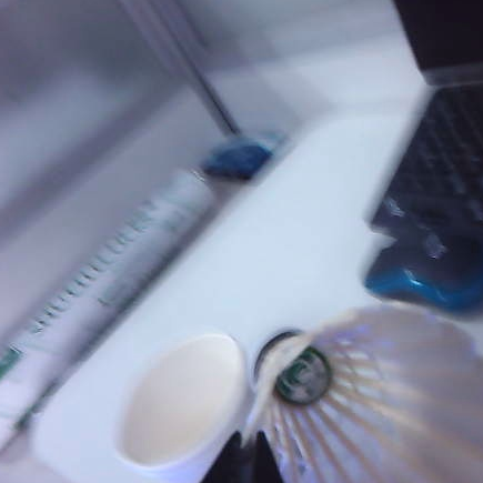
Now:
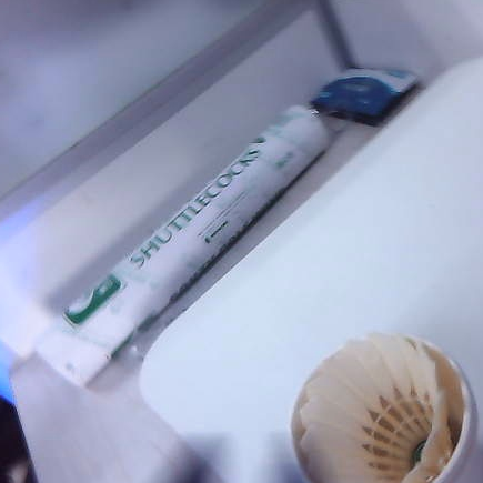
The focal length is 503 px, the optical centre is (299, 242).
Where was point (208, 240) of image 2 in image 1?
[105, 302]
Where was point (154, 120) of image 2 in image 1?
[48, 199]
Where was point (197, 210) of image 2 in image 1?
[92, 277]
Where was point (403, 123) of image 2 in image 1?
[267, 178]
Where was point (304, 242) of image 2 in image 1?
[183, 290]
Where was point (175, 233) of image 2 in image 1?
[72, 301]
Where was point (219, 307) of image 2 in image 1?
[108, 360]
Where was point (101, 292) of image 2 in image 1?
[3, 364]
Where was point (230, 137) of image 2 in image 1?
[126, 206]
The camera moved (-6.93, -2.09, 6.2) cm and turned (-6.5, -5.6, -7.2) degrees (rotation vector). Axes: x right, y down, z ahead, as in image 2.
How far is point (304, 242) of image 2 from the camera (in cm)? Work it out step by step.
Match in image 1: (183, 290)
Lens distortion: small
With the camera's turn undone = (183, 290) rotated by (6.5, 5.6, 7.2) degrees = (233, 221)
Shift in x = 233 - 304 = -71 px
Pixels from centre = 233 - 299 = -66 px
Depth = (focal length * move right - pixels from centre * move ahead) / shift = (503 * (-6.93) - (-66) * 6.2) / (-71) = (-3485.79 - (-409.2)) / (-71) = -3076.59 / (-71) = 43.3 cm
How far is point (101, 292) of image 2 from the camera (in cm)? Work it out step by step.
Match in image 1: (3, 364)
Lens distortion: small
With the camera's turn undone = (3, 364) rotated by (6.5, 5.6, 7.2) degrees = (61, 268)
Shift in x = 61 - 101 = -40 px
Pixels from centre = 61 - 299 = -238 px
Depth = (focal length * move right - pixels from centre * move ahead) / shift = (503 * (-6.93) - (-238) * 6.2) / (-40) = (-3485.79 - (-1475.6)) / (-40) = -2010.19 / (-40) = 50.3 cm
